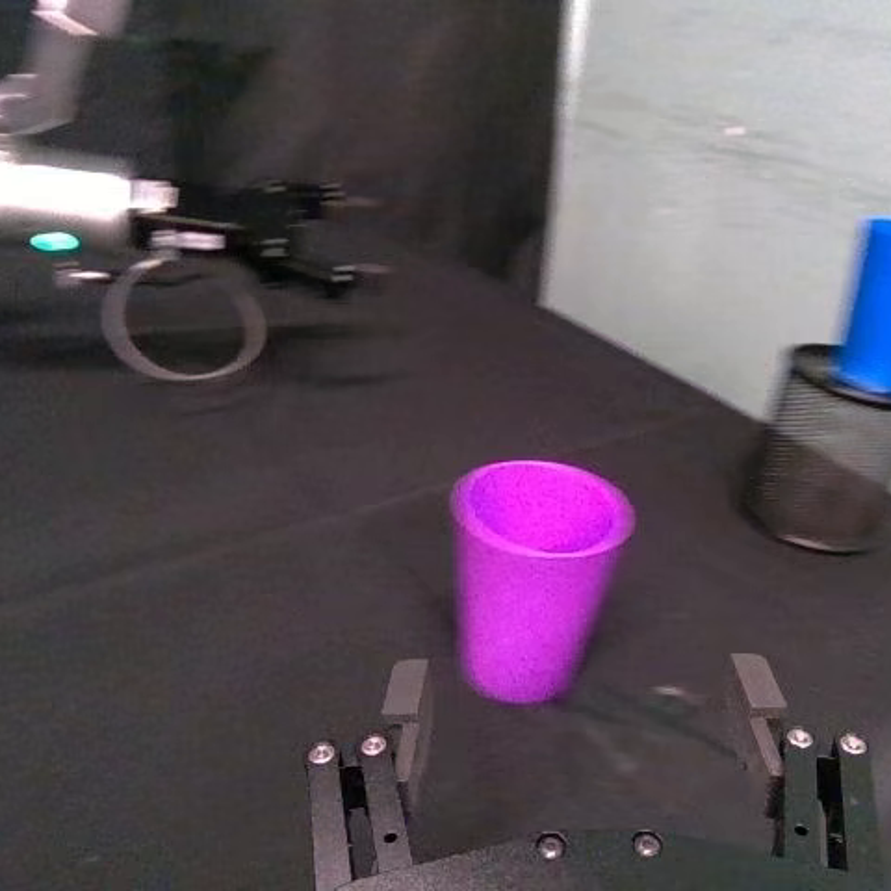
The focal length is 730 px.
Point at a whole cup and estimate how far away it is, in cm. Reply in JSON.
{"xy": [537, 576], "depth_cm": 25.0}
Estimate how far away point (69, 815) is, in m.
0.231
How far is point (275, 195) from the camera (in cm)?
46.9
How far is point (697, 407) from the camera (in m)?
0.576
